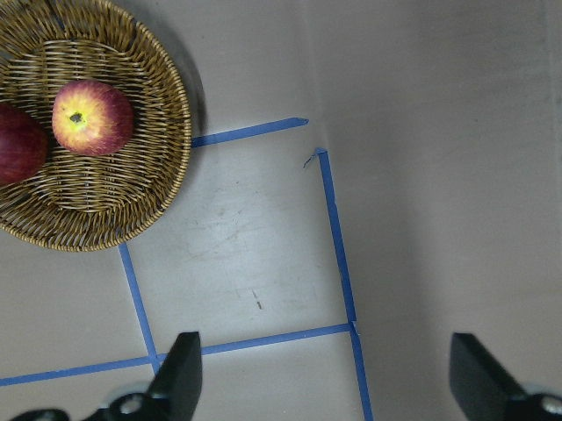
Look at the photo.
Determine whether the point at x=299, y=173 is positioned at a distance of less than 30 inches from the camera. Answer yes or no. -> Yes
does the camera sit more than 30 inches from the point at x=487, y=258
Answer yes or no. -> No
what is distance of the point at x=234, y=27 to the camera
Reply in plain English. -> Depth: 15.9 inches.
Guess how far the point at x=130, y=116 is from the lens. Reply in plain English. -> I'd estimate 15.4 inches.
